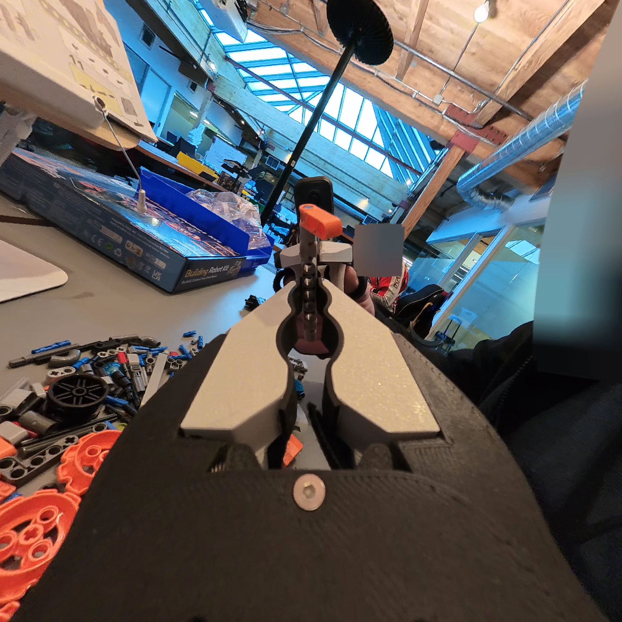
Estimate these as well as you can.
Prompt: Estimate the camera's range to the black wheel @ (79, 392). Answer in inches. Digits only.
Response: 6.8

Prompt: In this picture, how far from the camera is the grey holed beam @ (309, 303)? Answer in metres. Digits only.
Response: 0.130

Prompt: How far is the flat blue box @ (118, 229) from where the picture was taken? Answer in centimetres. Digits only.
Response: 36.2

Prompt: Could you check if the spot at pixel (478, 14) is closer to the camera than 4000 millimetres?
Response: Yes

